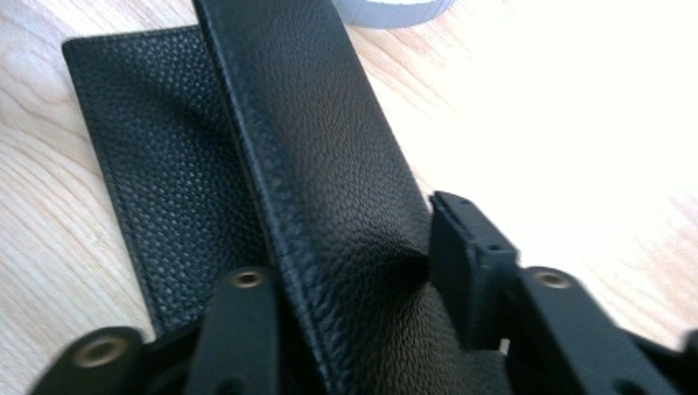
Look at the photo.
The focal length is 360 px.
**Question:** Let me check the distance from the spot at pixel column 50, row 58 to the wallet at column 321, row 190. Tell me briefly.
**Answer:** ~0.114 metres

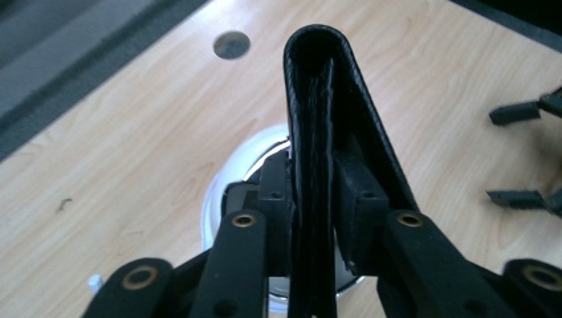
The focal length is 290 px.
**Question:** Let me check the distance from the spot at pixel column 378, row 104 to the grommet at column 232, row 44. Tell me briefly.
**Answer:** ~0.203 metres

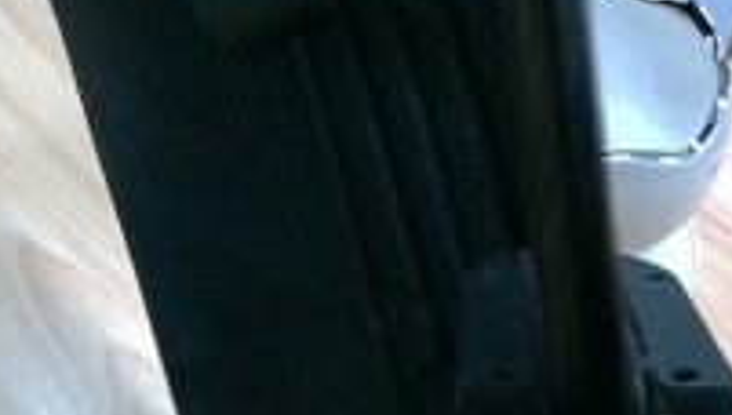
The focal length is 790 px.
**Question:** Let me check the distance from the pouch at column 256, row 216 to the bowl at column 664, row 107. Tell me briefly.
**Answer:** ~0.165 metres

